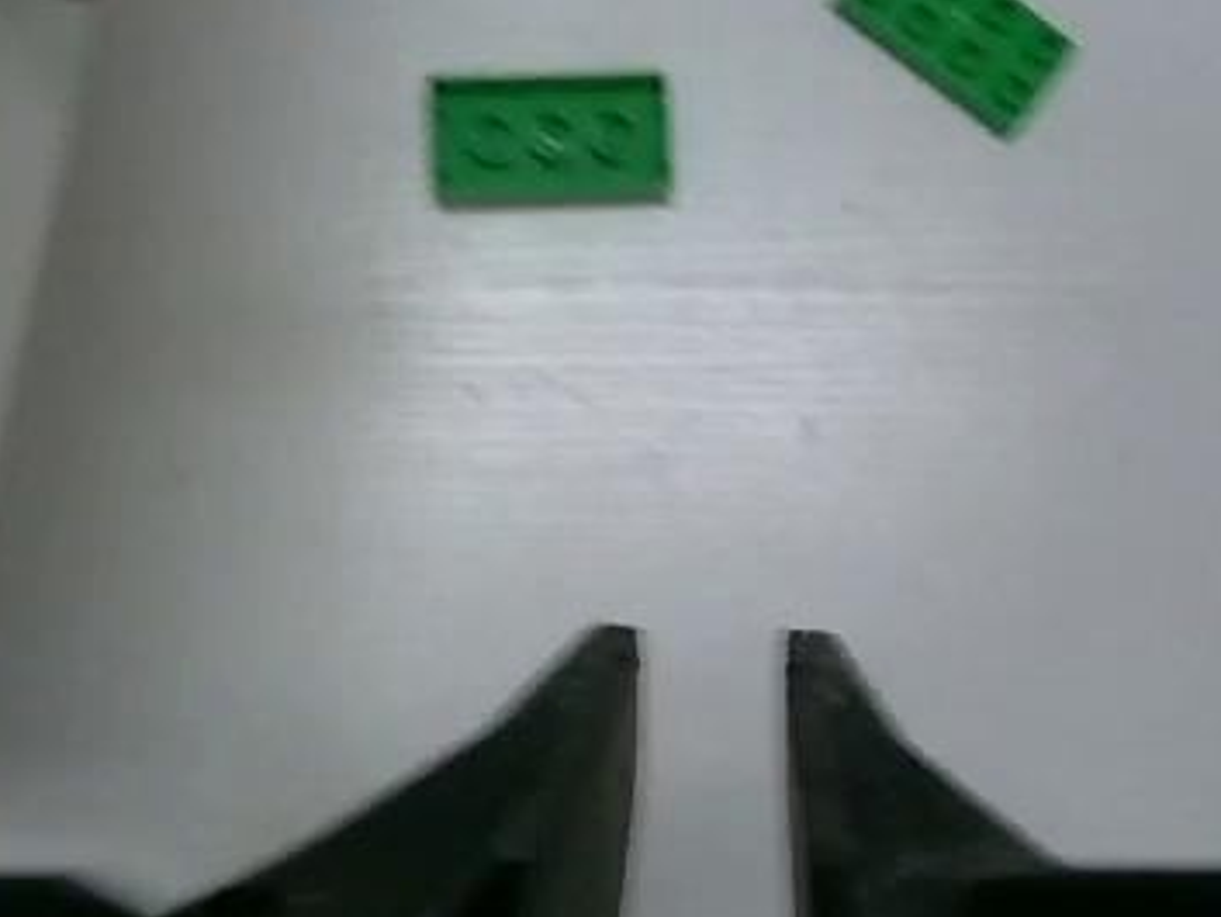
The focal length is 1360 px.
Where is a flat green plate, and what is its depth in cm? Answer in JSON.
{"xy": [548, 136], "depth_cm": 36.5}
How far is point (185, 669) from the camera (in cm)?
35.3
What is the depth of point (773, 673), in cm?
37.1
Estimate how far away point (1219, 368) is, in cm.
39.2
